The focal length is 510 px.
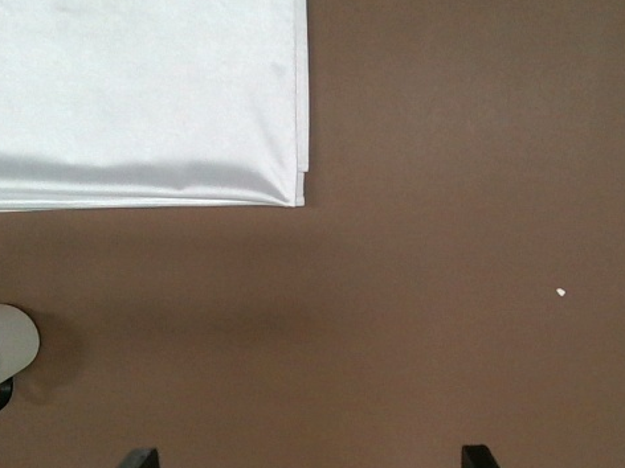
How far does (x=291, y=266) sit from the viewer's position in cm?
60.2

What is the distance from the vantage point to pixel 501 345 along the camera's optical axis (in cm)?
59.0

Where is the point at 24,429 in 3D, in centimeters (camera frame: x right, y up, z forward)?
(-36.9, -25.1, 66.2)

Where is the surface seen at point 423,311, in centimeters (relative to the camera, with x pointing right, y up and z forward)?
(13.1, -9.2, 59.4)

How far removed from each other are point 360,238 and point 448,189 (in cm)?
11.3

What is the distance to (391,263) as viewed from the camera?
0.59 metres

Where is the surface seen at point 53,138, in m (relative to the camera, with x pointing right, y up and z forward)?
(-0.291, 0.107, 0.603)

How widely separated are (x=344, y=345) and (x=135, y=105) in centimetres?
36.4

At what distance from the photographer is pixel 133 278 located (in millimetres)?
621

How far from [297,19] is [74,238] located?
0.36 meters

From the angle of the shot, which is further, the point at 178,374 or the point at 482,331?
the point at 178,374

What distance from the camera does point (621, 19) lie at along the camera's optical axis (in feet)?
1.75

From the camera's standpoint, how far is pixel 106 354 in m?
0.64

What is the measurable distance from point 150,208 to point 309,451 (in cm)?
35.4

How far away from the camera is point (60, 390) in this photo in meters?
0.65

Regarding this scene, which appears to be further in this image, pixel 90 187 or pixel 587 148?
pixel 90 187

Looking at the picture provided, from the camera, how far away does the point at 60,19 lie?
0.59 meters

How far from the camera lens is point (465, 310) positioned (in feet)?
1.93

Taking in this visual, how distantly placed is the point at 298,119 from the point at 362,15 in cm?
12.9

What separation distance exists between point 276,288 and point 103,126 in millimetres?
266

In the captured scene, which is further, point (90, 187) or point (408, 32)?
point (90, 187)
